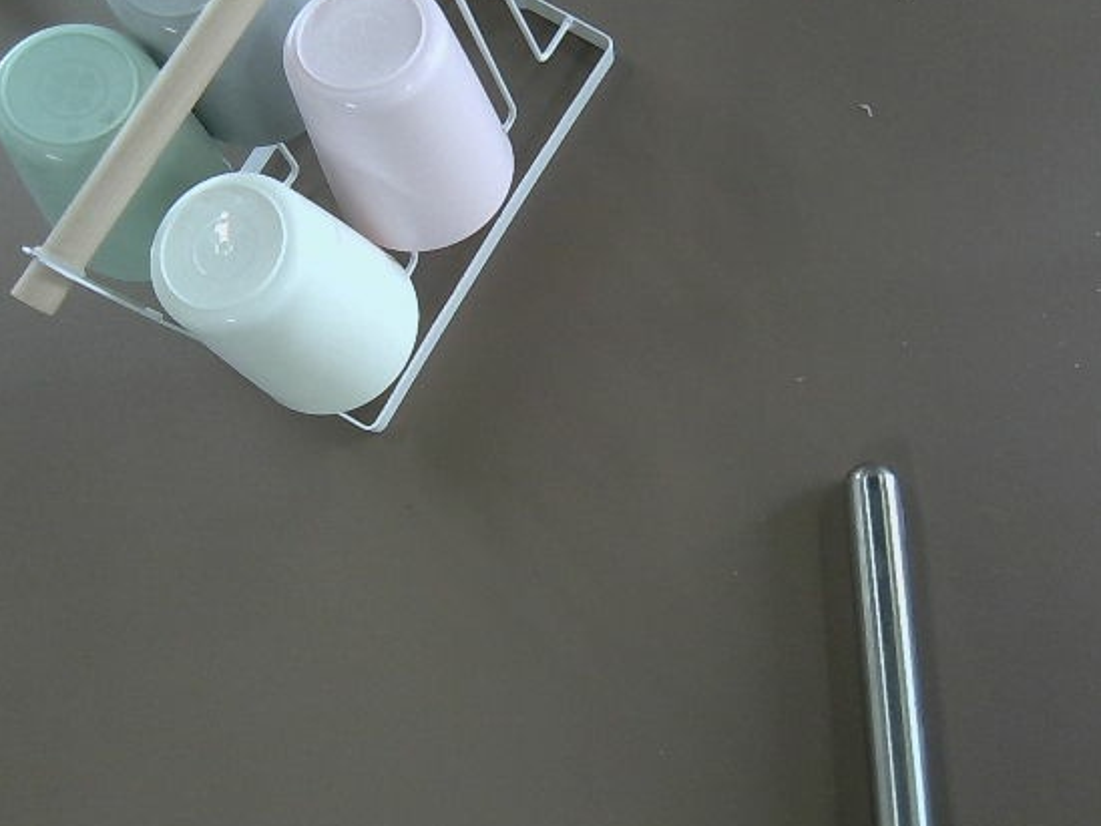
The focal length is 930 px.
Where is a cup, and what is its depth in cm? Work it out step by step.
Location: (408, 137)
Edges: (317, 149), (476, 76)
Span in pixels = √((476 - 317)² + (149 - 76)²) = 175 px
True span ≈ 6.2 cm
Distance = focal length · true span / span in pixels = 930 · 6.2 / 175 = 32.9 cm
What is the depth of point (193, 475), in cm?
46.7
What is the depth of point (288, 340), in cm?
32.1
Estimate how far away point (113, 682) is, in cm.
45.5
